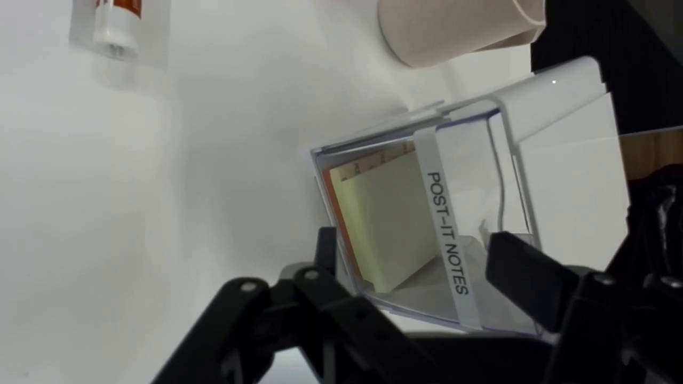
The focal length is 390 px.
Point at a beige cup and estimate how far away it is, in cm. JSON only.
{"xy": [435, 30], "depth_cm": 27.8}
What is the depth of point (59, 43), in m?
0.173
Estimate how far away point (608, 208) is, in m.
0.216
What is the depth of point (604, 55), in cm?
275.5
